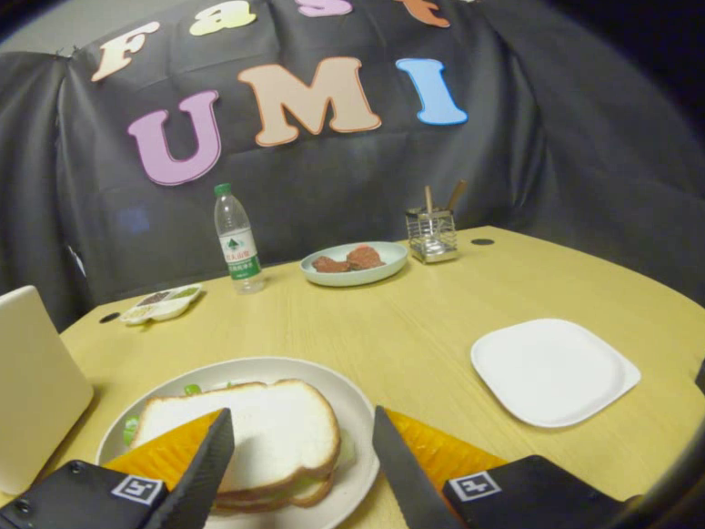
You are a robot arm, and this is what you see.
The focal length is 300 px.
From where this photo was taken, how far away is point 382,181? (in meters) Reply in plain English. Looks like 0.877 metres.
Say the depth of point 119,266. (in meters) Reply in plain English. It's about 0.764 metres away.
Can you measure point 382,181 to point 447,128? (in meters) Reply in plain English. About 0.314 metres, straight-line.
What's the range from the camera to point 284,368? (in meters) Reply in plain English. The depth is 0.249 metres.
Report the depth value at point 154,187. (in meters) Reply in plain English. Roughly 0.764 metres from the viewpoint.
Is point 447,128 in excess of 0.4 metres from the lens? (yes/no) yes
